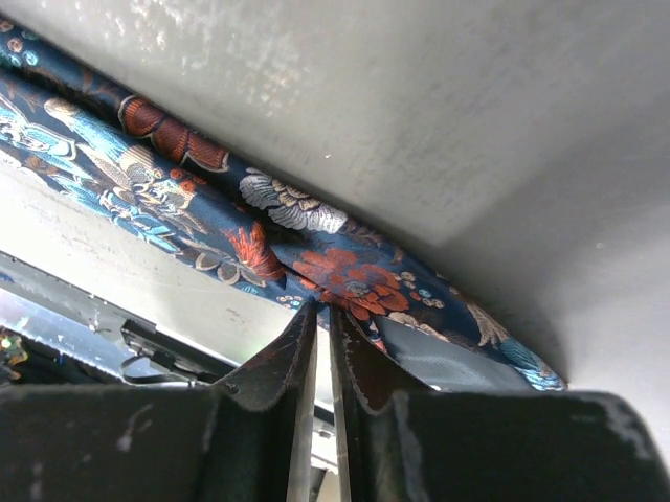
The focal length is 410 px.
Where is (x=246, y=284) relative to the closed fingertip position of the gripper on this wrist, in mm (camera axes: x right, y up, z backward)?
(-28, 9, 0)

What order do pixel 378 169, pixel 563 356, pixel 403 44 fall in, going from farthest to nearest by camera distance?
pixel 563 356 → pixel 378 169 → pixel 403 44

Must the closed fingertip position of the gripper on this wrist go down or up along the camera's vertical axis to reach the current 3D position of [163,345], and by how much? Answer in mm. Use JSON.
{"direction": "down", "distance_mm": 49}

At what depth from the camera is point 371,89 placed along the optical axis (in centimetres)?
7.1

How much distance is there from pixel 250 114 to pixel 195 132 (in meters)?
0.019

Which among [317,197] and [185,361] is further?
[185,361]

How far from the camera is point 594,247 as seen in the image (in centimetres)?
8.4

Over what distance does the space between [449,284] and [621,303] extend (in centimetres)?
4.0

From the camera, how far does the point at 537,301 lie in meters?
0.107

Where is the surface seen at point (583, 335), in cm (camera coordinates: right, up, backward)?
(6.9, -2.2, -11.2)

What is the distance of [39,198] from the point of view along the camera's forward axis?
0.547 ft

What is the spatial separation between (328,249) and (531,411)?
0.264 feet

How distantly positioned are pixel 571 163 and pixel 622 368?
0.274 feet

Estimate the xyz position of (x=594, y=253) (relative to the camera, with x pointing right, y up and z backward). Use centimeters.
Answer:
(5.4, 0.0, -8.5)

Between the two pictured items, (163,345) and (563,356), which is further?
(163,345)

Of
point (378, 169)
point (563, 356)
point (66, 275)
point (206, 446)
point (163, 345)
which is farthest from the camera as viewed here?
point (163, 345)

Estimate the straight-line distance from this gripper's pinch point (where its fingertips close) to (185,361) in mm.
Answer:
208

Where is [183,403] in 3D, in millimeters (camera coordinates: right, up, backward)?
(-12, -12, -34)

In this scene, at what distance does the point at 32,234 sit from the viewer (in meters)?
0.215

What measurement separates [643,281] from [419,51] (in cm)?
6.9

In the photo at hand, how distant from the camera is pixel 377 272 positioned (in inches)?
4.35

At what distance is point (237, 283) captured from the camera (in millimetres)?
149

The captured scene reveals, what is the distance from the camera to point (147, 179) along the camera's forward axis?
10.7 centimetres

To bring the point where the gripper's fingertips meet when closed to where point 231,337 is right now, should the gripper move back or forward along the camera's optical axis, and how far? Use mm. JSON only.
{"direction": "forward", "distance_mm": 101}

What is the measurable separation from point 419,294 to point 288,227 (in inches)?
1.56

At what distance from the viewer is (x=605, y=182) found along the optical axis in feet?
0.230

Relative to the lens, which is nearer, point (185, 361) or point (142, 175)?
point (142, 175)
